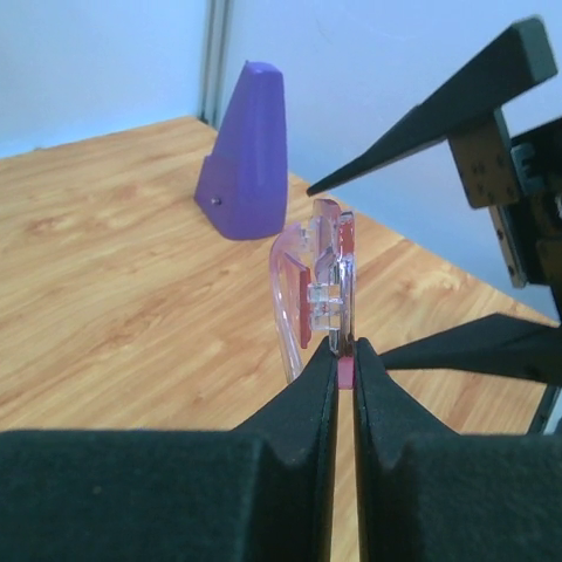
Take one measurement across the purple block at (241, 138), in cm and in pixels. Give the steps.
True size ~ 19.3 cm
Edge pixels: (241, 74), (241, 239)
Apparent size = 239 - 74 = 165 px
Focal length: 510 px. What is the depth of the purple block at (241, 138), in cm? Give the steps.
Distance from the camera = focal length * true size / apparent size = 510 * 19.3 / 165 = 59.7 cm
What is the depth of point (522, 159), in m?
0.216
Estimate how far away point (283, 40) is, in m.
0.784
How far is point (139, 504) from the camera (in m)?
0.031
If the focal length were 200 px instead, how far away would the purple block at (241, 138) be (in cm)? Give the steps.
Distance from the camera = focal length * true size / apparent size = 200 * 19.3 / 165 = 23.4 cm
